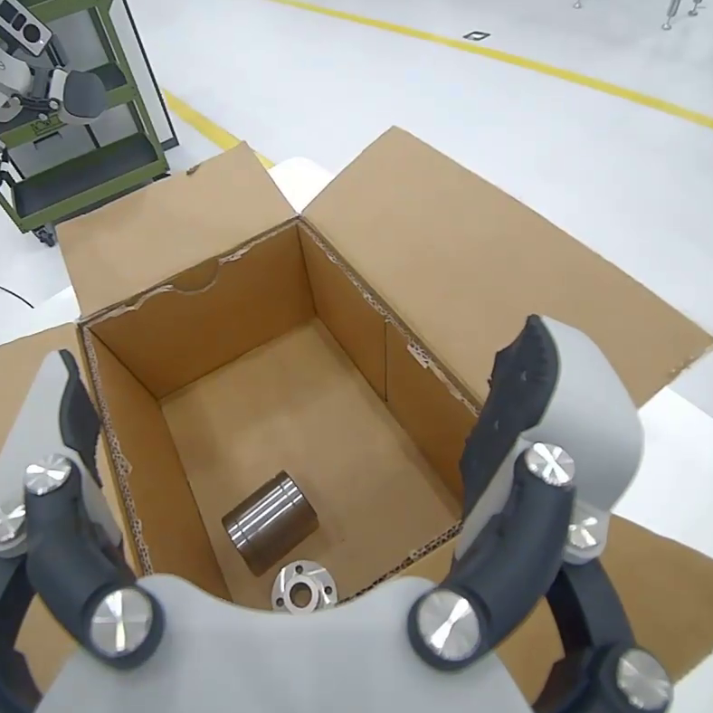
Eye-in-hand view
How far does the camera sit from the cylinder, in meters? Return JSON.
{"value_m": 0.360}
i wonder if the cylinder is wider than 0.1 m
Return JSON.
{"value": false}
